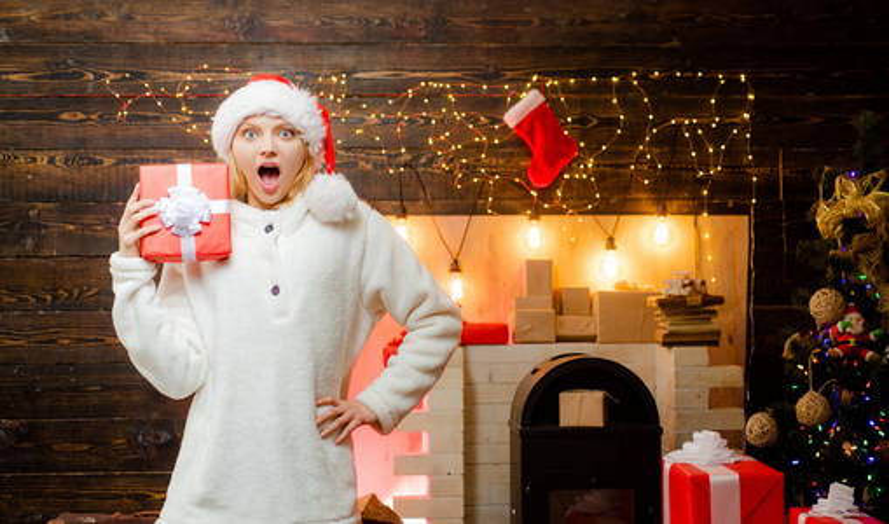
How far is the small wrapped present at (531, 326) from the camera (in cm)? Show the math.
Edges: (512, 328), (555, 328)
Actual span ≈ 17.6 cm
Span in the image = 555 − 512 = 43 px
Focal length ≈ 860 px
Depth = focal length × actual span / span in the image = 860 × 17.6 / 43 = 352.0 cm
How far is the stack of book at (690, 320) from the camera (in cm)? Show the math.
Edges: (647, 303), (723, 303)
Actual span ≈ 30.0 cm
Span in the image = 723 − 647 = 76 px
Depth = focal length × actual span / span in the image = 860 × 30.0 / 76 = 339.5 cm
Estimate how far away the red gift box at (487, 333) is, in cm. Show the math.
Edges: (461, 333), (509, 333)
Actual span ≈ 19.2 cm
Span in the image = 509 − 461 = 48 px
Depth = focal length × actual span / span in the image = 860 × 19.2 / 48 = 344.0 cm
